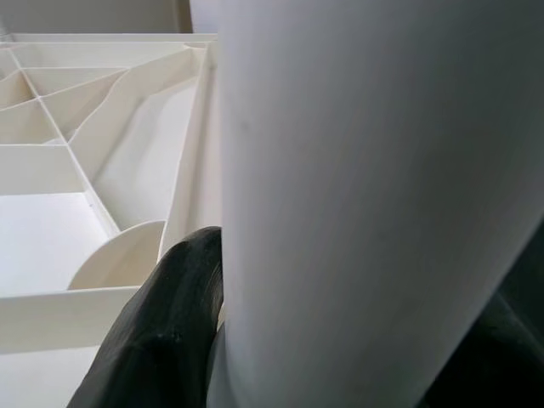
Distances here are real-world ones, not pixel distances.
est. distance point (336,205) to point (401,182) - 1.0 cm
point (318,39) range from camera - 4.7 cm
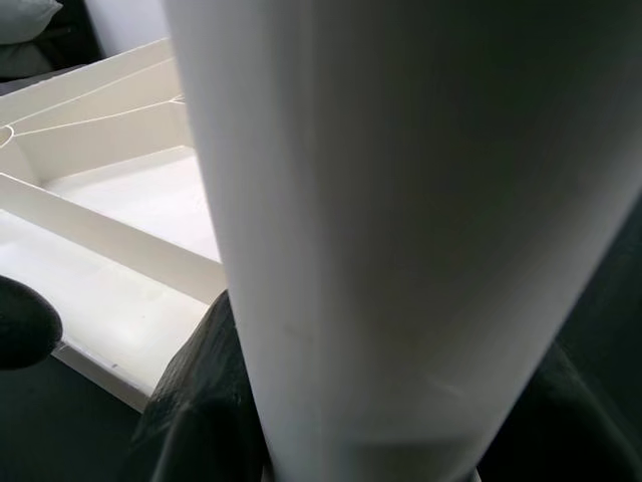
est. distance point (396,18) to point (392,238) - 2.5 cm
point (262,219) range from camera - 5.8 cm
